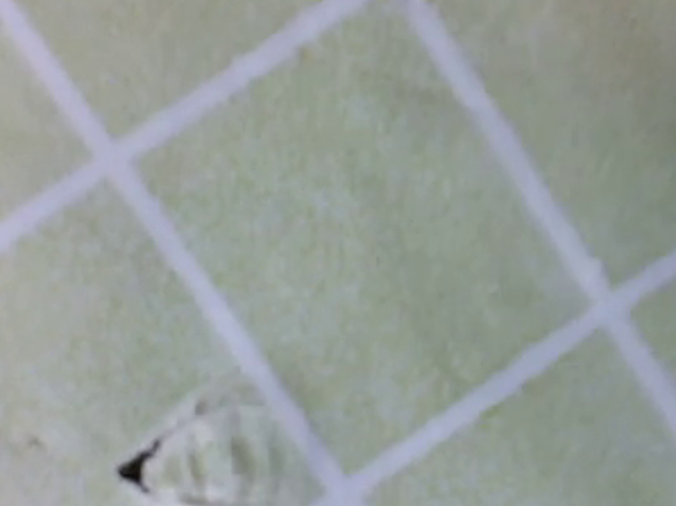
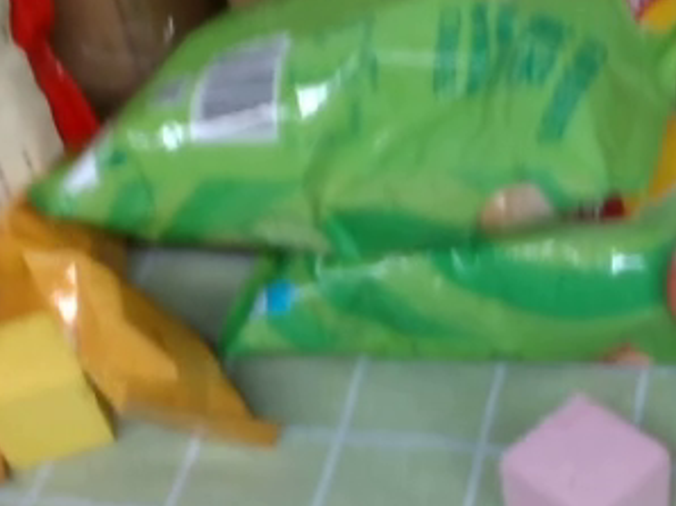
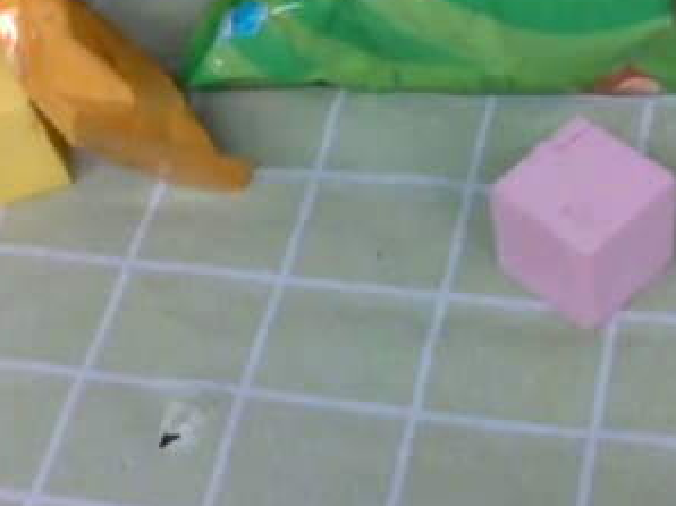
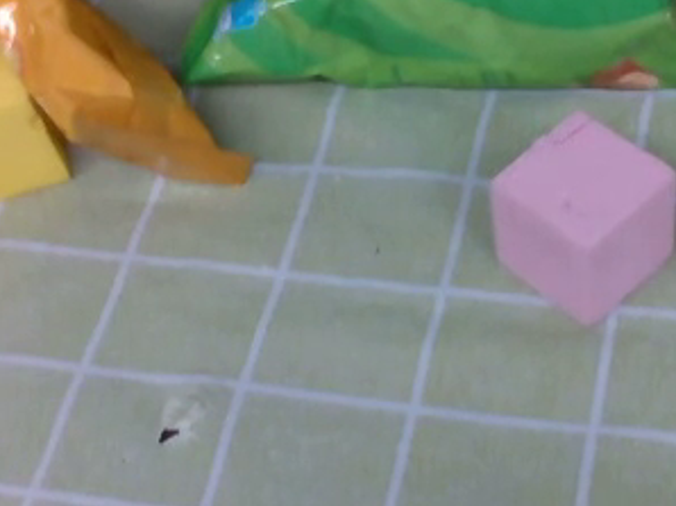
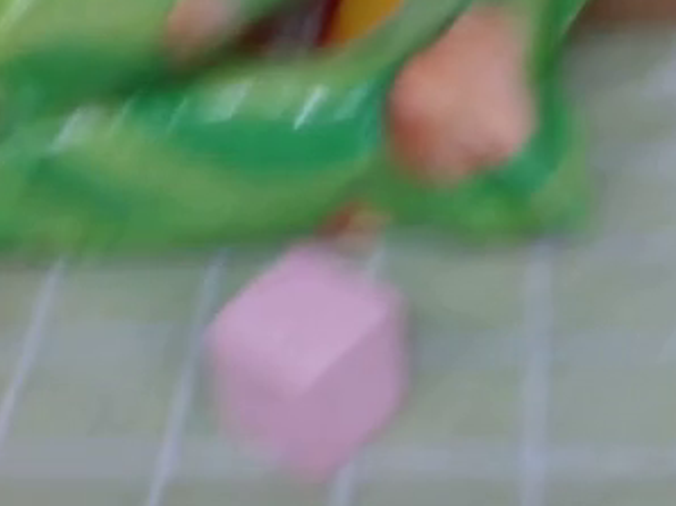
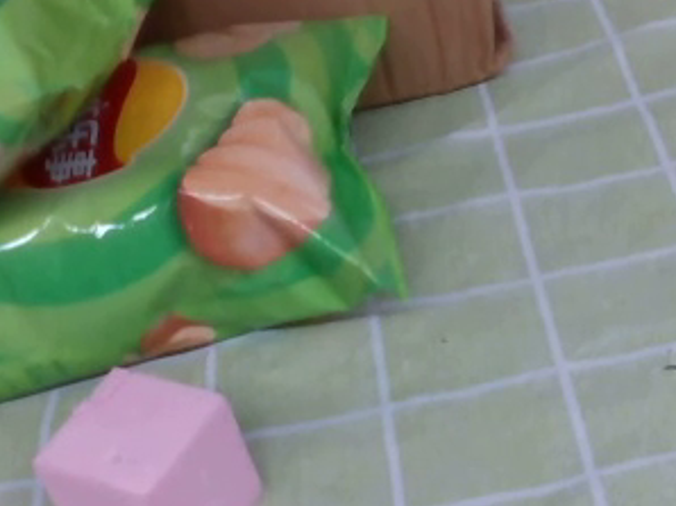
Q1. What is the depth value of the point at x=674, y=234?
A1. 15.5 in.

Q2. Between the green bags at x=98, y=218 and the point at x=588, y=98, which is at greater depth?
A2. The point at x=588, y=98.

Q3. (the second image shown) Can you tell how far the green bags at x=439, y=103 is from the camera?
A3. 16.1 in.

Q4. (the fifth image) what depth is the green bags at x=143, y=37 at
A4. 13.8 in.

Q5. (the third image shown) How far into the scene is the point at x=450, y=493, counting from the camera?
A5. 13.6 in.

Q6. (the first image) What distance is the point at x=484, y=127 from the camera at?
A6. 6.6 in.

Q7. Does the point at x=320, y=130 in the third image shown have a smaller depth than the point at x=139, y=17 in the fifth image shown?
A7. No.

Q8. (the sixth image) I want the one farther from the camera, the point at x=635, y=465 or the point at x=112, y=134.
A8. The point at x=112, y=134.

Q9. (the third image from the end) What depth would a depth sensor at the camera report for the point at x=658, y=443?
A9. 13.5 in.

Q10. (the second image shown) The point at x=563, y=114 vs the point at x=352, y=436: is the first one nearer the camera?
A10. Yes.

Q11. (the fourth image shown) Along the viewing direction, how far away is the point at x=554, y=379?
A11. 14.1 in.

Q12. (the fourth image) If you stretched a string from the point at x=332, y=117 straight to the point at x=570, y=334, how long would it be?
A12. 4.3 in.

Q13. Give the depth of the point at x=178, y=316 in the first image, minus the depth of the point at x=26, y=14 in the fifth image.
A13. -8.1 in.

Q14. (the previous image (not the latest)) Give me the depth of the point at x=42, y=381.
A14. 15.0 in.

